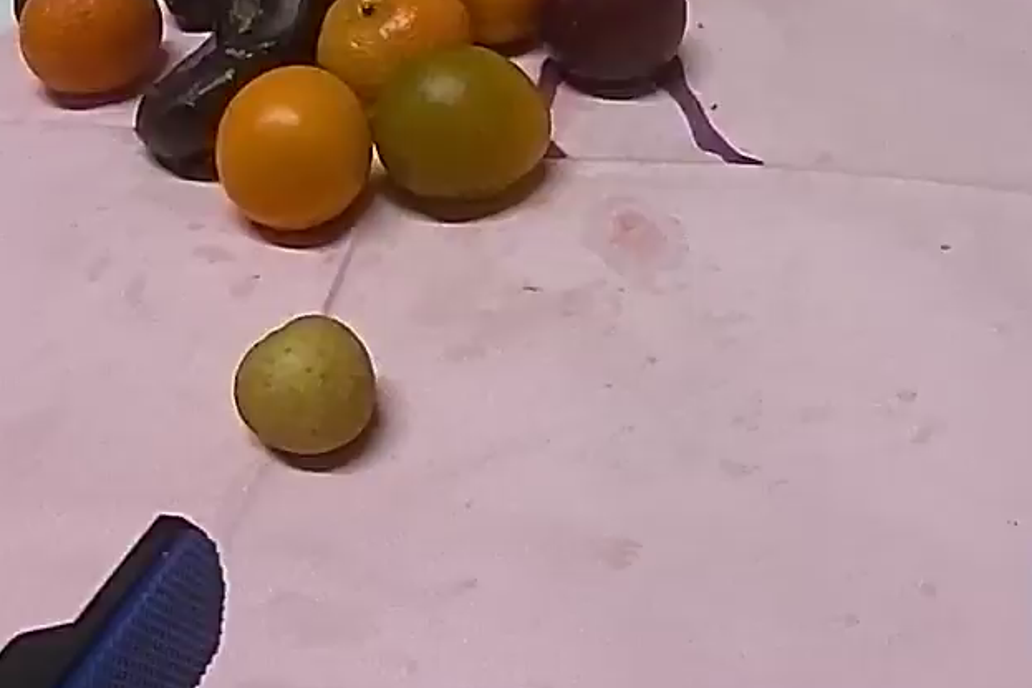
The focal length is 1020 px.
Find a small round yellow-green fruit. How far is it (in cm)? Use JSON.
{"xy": [302, 382], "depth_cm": 17.5}
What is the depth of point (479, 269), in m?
0.225
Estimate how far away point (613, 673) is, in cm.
15.6
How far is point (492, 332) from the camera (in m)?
0.211
